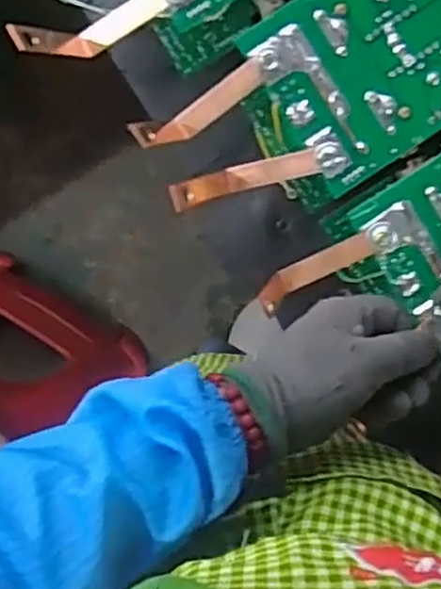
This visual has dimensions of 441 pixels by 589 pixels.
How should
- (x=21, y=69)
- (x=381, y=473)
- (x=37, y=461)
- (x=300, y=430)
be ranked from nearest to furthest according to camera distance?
(x=37, y=461) < (x=300, y=430) < (x=381, y=473) < (x=21, y=69)

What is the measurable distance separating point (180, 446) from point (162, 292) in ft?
3.22

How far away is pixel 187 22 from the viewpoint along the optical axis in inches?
17.11

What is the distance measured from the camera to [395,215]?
43.9 centimetres

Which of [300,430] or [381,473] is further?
[381,473]

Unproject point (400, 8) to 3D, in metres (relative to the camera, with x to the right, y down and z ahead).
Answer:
(0.106, -0.169, 0.424)

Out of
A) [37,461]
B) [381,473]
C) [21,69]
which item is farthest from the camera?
[21,69]

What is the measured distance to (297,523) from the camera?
1.347ft

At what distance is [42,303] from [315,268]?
2.830 feet

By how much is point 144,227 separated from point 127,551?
3.137ft

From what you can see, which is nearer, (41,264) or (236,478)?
(236,478)

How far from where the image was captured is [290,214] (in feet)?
1.88

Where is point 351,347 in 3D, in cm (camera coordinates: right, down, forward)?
(7.3, 2.9, 40.1)

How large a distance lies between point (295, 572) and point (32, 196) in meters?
1.14

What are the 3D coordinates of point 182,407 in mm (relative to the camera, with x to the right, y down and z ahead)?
(-18, 53, 347)

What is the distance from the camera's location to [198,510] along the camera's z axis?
35.7cm

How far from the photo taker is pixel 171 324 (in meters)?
1.35

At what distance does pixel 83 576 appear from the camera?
1.075ft

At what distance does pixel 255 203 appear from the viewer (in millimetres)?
570

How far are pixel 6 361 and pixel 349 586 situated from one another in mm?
1080

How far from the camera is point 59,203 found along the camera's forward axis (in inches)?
49.34

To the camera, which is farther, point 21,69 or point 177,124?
point 21,69

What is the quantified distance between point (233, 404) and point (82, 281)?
3.171 feet
